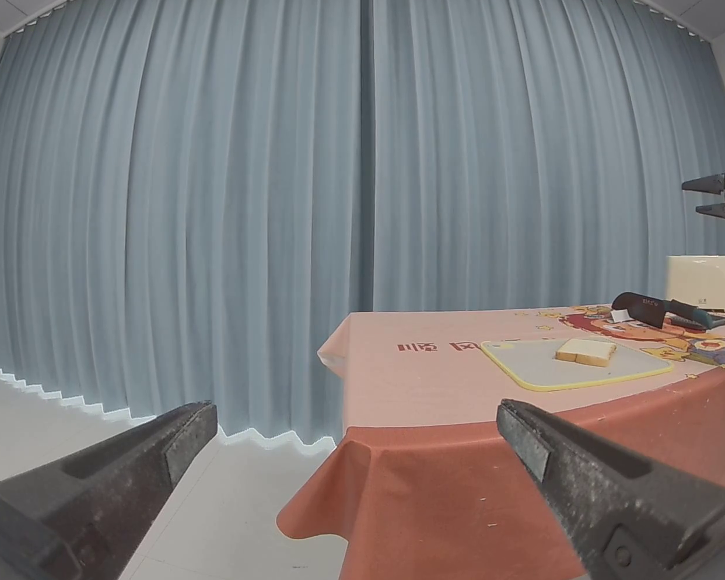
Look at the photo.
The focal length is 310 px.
(1) What's the distance from my viewpoint to point (472, 199)?
Solution: 4.3 feet.
(2) What's the distance from my viewpoint to point (563, 49)?
Solution: 4.0 feet.
(3) What's the distance from my viewpoint to point (367, 233)?
Solution: 4.2 feet.
(4) What's the distance from my viewpoint to point (516, 514)?
Solution: 0.8 feet.
(5) What's the distance from my viewpoint to point (198, 334)?
Solution: 4.4 feet.
(6) What's the distance from my viewpoint to point (145, 44)?
Solution: 3.7 feet.
(7) Checking: how far is point (516, 514) from point (145, 44)?
Solution: 7.5 feet.
(8) What's the as-the-crow-flies distance from point (563, 49) to point (472, 199)?
Solution: 3.8 feet.
